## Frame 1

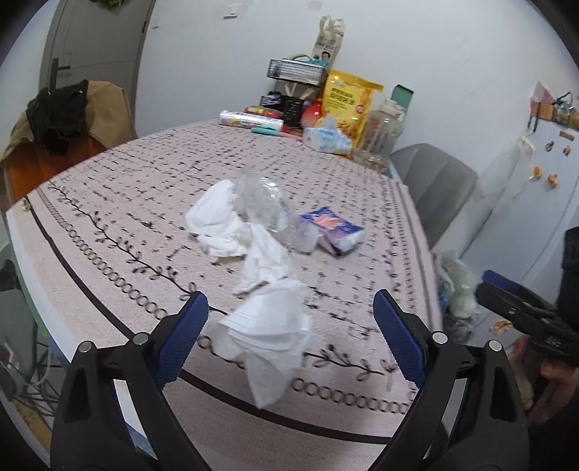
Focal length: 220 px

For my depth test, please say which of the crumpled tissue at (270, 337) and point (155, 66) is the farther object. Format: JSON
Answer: {"answer": "point (155, 66)"}
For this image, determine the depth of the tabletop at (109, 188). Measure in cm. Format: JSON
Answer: {"answer_cm": 25.2}
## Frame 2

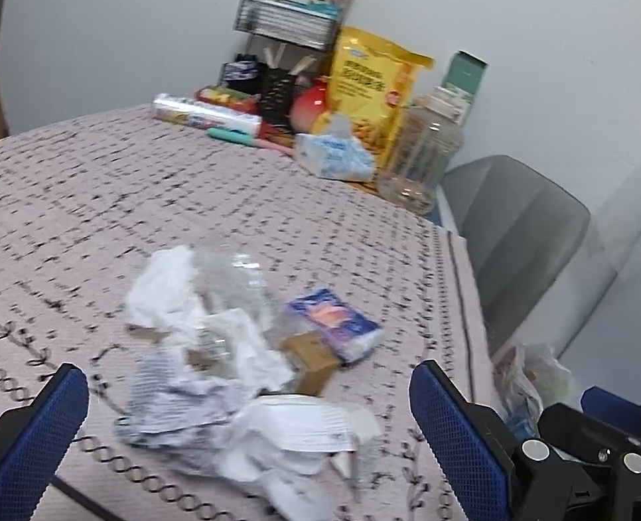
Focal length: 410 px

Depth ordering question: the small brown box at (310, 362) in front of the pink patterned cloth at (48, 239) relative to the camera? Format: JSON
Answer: {"answer": true}
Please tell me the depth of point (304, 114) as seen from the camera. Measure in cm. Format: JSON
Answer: {"answer_cm": 88.4}
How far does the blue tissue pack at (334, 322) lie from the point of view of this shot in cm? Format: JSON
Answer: {"answer_cm": 33.2}
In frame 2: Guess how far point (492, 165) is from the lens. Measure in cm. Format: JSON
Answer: {"answer_cm": 105.1}
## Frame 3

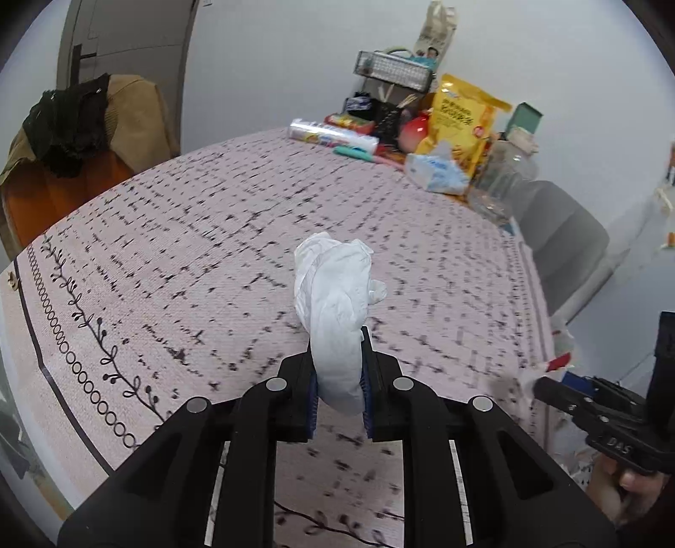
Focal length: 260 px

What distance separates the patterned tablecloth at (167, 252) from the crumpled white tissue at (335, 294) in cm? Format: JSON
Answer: {"answer_cm": 21.1}
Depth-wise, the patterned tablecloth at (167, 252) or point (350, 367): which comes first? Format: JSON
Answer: {"answer": "point (350, 367)"}
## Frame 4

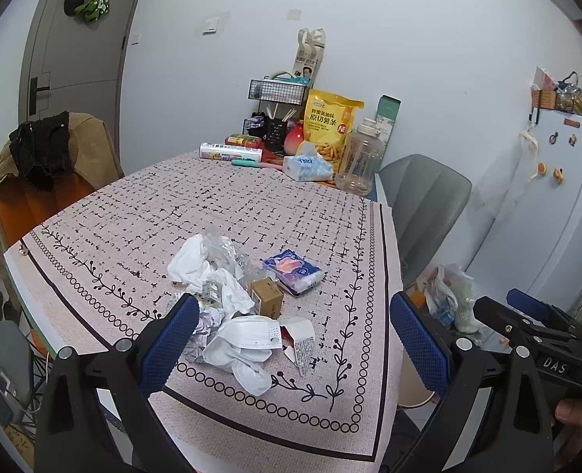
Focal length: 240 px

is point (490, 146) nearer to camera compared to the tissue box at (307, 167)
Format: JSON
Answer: {"answer": false}
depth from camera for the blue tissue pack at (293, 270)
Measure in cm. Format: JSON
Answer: {"answer_cm": 32.9}
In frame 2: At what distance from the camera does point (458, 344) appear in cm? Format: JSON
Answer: {"answer_cm": 42.9}
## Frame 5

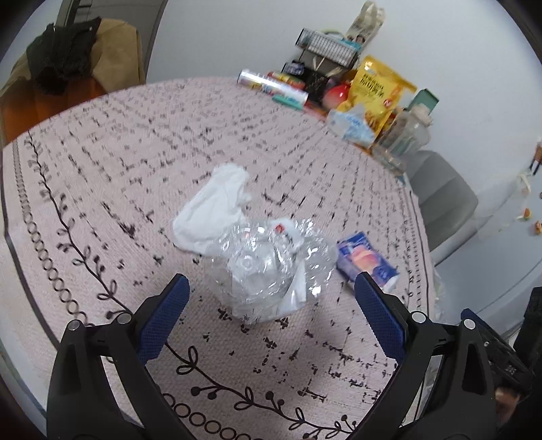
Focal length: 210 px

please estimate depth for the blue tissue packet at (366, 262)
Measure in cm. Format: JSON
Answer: {"answer_cm": 19.2}
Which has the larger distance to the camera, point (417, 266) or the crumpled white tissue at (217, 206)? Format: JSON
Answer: {"answer": "point (417, 266)"}
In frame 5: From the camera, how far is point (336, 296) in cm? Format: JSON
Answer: {"answer_cm": 18.0}
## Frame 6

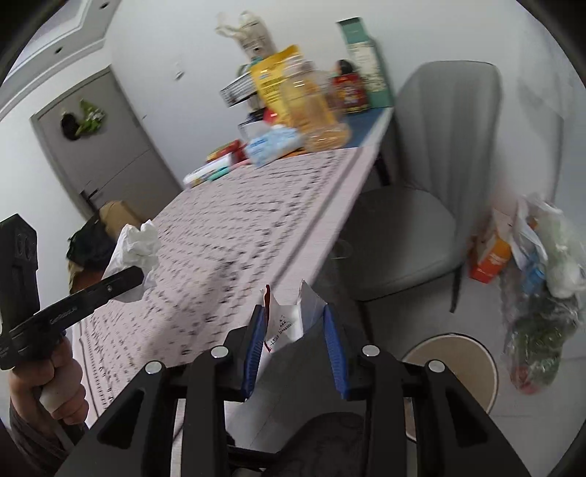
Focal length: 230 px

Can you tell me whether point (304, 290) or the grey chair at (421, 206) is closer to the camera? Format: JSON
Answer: {"answer": "point (304, 290)"}
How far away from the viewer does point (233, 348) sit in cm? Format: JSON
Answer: {"answer_cm": 8.1}
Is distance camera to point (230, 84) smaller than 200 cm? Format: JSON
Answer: {"answer": true}
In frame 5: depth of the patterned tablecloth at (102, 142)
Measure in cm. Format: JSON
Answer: {"answer_cm": 18.0}
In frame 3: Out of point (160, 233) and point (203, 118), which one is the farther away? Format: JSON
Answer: {"answer": "point (203, 118)"}
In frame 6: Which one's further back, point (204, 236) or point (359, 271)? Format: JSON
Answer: {"answer": "point (359, 271)"}
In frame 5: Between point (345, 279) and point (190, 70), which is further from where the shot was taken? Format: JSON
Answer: {"answer": "point (190, 70)"}
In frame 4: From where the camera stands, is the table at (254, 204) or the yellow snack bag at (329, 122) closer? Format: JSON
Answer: {"answer": "table"}
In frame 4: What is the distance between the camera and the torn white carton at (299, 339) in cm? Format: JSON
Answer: {"answer_cm": 23.6}
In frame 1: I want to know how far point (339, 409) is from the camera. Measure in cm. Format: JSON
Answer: {"answer_cm": 12.4}
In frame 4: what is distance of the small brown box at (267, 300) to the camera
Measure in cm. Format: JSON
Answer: {"answer_cm": 25.1}
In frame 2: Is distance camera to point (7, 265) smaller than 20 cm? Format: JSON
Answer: {"answer": false}
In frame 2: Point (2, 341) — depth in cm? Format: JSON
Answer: {"answer_cm": 20.7}
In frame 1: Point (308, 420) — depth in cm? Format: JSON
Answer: {"answer_cm": 11.4}
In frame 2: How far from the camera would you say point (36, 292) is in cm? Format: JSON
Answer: {"answer_cm": 25.6}
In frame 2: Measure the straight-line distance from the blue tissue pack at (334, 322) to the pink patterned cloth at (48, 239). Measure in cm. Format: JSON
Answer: {"answer_cm": 26.4}
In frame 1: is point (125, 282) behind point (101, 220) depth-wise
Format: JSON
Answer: {"answer": false}
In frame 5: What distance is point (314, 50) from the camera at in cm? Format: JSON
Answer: {"answer_cm": 66.3}
